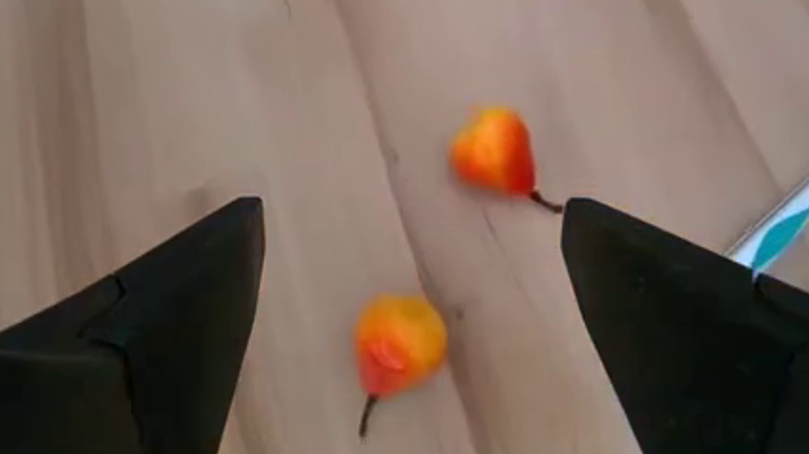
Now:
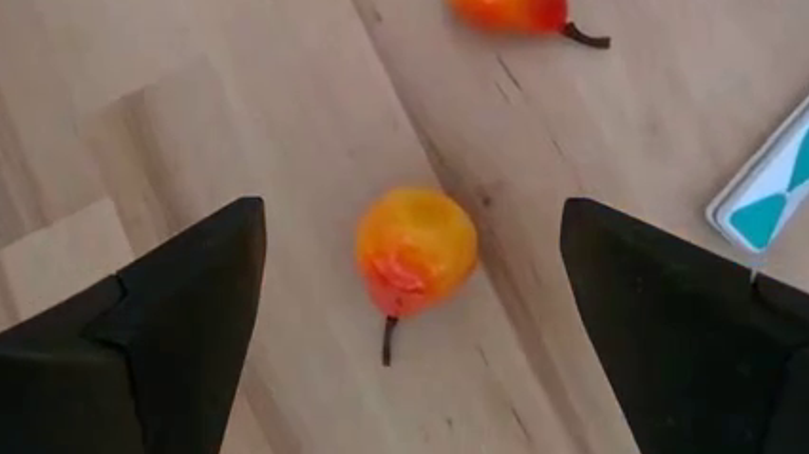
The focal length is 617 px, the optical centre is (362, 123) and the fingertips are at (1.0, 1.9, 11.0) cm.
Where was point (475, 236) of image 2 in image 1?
[447, 340]
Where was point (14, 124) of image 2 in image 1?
[104, 197]
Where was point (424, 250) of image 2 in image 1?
[408, 340]
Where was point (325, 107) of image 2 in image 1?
[347, 221]
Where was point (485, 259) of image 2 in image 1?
[452, 361]
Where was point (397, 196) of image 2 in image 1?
[392, 297]
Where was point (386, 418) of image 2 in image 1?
out of view
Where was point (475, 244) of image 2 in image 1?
[446, 346]
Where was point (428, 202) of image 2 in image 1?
[415, 304]
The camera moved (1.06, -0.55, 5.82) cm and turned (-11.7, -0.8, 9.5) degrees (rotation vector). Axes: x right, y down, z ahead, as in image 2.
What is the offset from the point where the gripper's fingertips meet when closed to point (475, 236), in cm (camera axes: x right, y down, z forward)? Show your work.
Match in image 1: (447, 340)
Lens distortion: small
With the camera's turn undone = (447, 340) rotated by (11.7, 0.8, -9.5) degrees = (475, 190)
Shift in y = 190 − 236 = -46 px
Pixels from centre = 190 − 123 = 67 px
Depth = (focal length × move down − pixels from centre × move ahead) / shift = (617 × (-0.55) − 67 × 5.82) / (-46) = (-339.35 − 389.94) / (-46) = -729.29 / (-46) = 15.9 cm
Right of the camera = (x − centre x) × depth / focal length = (475 − 362) × 15.9 / 617 = 2.9 cm
Down from the camera = (y − centre y) × depth / focal length = (236 − 123) × 15.9 / 617 = 2.9 cm
Offset = (right, down, depth) − fingertips = (2.9, 2.9, 15.9) − (1.0, 1.9, 11.0) = (1.9, 1.0, 4.9) cm
Between the fingers? no
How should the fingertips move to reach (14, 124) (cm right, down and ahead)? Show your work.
Match in image 1: (104, 197)
Lens distortion: small
With the camera's turn undone = (104, 197) rotated by (11.7, 0.8, -9.5) degrees = (122, 111)
Shift in x = 122 − 14 = 108 px
Pixels from centre = 122 − 362 = -240 px
Depth = (focal length × move right − pixels from centre × move ahead) / shift = (617 × 1.06 − (-240) × 5.82) / 108 = (654.02 − (-1396.8)) / 108 = 2050.82 / 108 = 19.0 cm
Right of the camera = (x − centre x) × depth / focal length = (14 − 362) × 19.0 / 617 = -10.7 cm
Down from the camera = (y − centre y) × depth / focal length = (124 − 123) × 19.0 / 617 = 0.0 cm
Offset = (right, down, depth) − fingertips = (-10.7, 0.0, 19.0) − (1.0, 1.9, 11.0) = (-11.7, -1.9, 8.0) cm
Between the fingers? no
